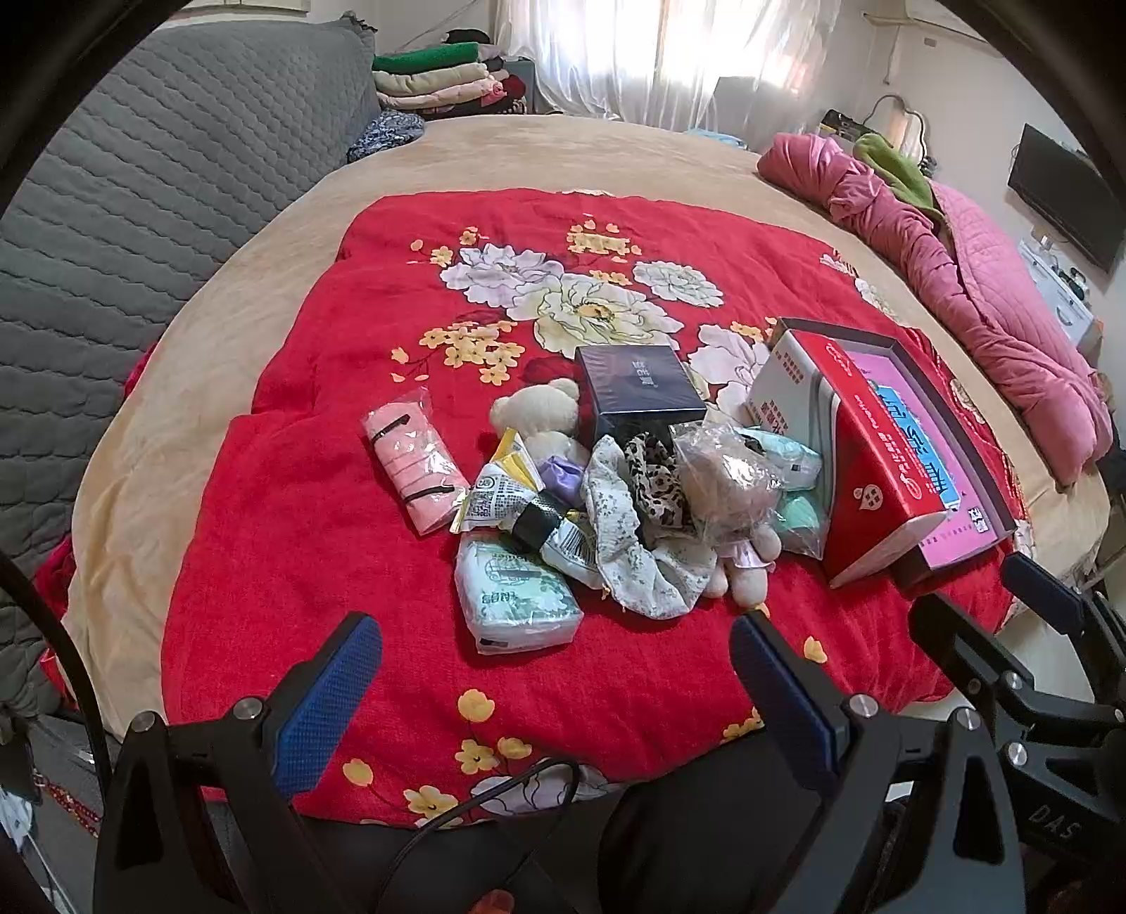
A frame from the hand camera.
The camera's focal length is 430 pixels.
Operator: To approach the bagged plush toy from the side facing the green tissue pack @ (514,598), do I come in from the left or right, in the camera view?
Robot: left
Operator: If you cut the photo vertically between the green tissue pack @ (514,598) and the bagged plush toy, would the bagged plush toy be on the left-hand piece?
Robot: no
